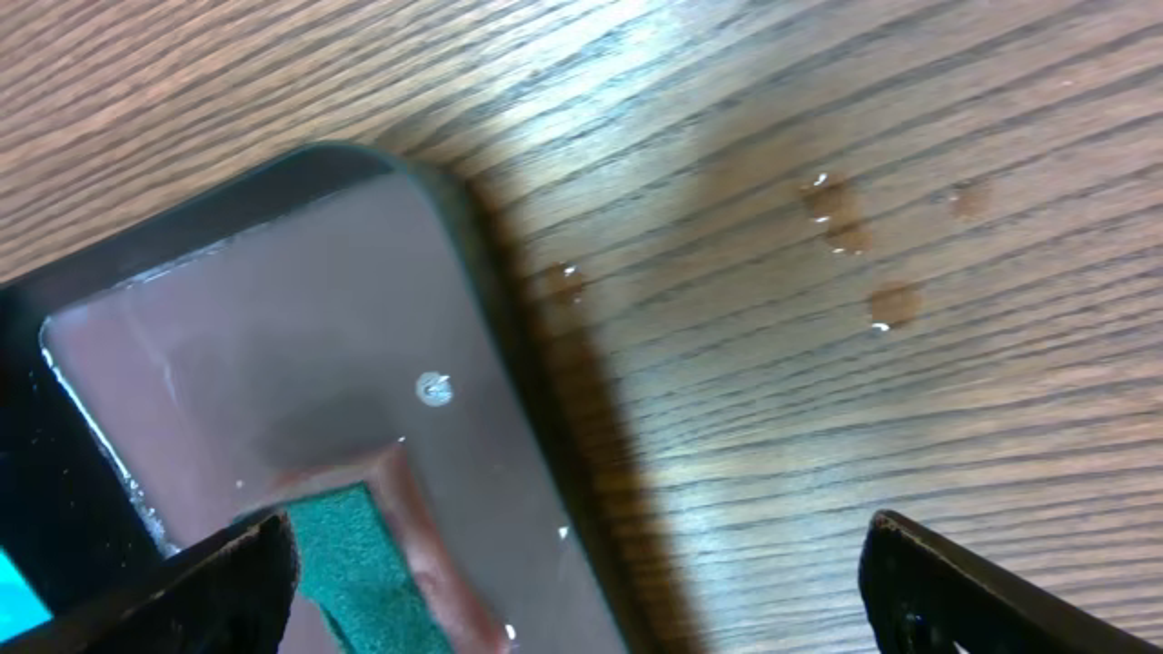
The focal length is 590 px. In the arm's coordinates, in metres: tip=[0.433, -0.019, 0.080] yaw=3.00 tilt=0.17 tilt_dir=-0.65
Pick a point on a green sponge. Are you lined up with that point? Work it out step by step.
Green sponge: pixel (357, 582)
Where the gripper would land: (619, 347)
Offset right in the picture: about -0.080 m
Offset up in the picture: about -0.077 m
Picture right, in the arm's axes = (cos(yaw), sin(yaw)) = (cos(3.00), sin(3.00)) = (-0.990, 0.141)
Picture up, in the arm's axes = (-sin(yaw), cos(yaw)) = (-0.141, -0.990)
Move = offset right * picture right + offset up * picture up = -0.080 * (-0.990, 0.141) + (-0.077) * (-0.141, -0.990) = (0.090, 0.065) m
New position = tip + move = (0.433, -0.019) + (0.090, 0.065) = (0.523, 0.046) m
Length of the move = sqrt(0.090^2 + 0.065^2) = 0.111 m
Lined up (within 0.02 m)? 0.111 >= 0.02, so no
